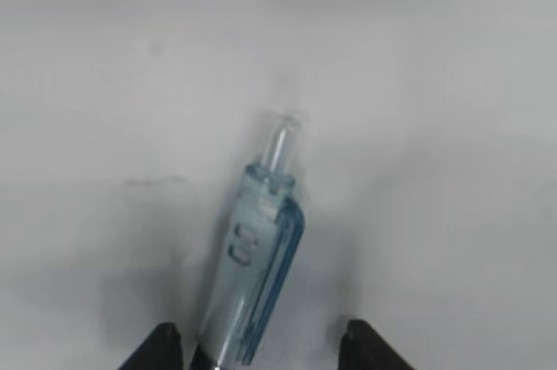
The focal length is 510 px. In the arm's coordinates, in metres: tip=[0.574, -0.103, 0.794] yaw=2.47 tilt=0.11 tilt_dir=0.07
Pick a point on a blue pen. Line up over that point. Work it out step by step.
Blue pen: pixel (251, 282)
Spot straight below the gripper: (257, 336)
Gap right in the picture ≈ 0.000 m
Gap up in the picture ≈ 0.018 m
Picture right, in the arm's axes = (cos(yaw), sin(yaw)) = (cos(2.47), sin(2.47)) = (-0.783, 0.622)
Picture up, in the arm's axes = (-sin(yaw), cos(yaw)) = (-0.622, -0.783)
Move = gap right · picture right + gap up · picture up = 0.000 · (-0.783, 0.622) + 0.018 · (-0.622, -0.783) = (-0.011, -0.014) m
New position = tip + move = (0.574, -0.103) + (-0.011, -0.014) = (0.563, -0.117) m
Distance to move = √((-0.011)² + (-0.014)²) = 0.018 m
Lined up to begin with (within 0.02 m)? 0.018 < 0.02, so yes
